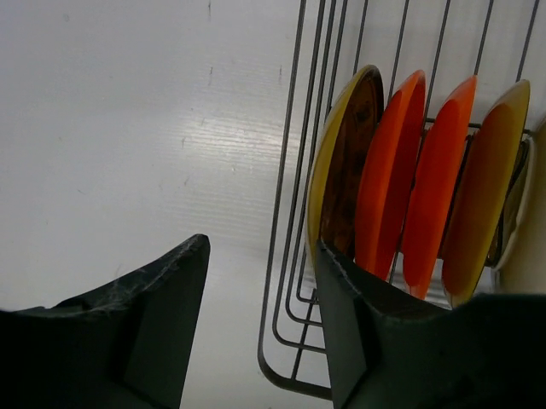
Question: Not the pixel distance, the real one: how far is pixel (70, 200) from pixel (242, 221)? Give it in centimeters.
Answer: roughly 18.5 cm

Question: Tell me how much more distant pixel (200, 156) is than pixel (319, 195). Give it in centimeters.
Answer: roughly 15.1 cm

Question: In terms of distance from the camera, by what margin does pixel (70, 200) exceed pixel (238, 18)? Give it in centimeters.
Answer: roughly 5.6 cm

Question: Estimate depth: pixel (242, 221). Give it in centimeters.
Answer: roughly 32.1 cm

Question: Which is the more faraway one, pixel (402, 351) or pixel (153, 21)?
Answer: pixel (153, 21)

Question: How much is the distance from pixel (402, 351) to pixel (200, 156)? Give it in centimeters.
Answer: roughly 28.8 cm

